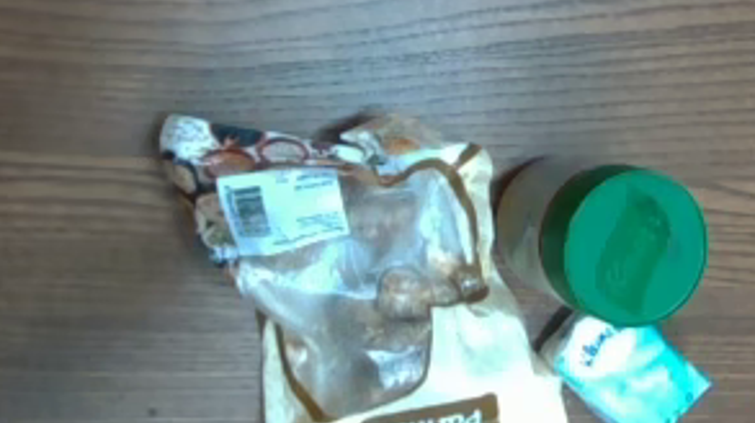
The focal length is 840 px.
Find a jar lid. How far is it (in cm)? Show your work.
Position in the image: (622, 225)
Edge pixels: (542, 245), (704, 245)
Span in the image = 704 - 542 = 162 px
Real span ≈ 6.8 cm
Distance from the camera = focal length × real span / span in the image = 840 × 6.8 / 162 = 35.3 cm
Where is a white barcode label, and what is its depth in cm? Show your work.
Position in the image: (284, 205)
Edge pixels: (228, 219), (342, 196)
Span in the image = √((342 - 228)² + (219 - 196)²) = 116 px
Real span ≈ 4.8 cm
Distance from the camera = focal length × real span / span in the image = 840 × 4.8 / 116 = 34.8 cm
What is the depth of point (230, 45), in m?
0.377
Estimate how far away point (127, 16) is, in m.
0.366
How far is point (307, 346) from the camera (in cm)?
37.1
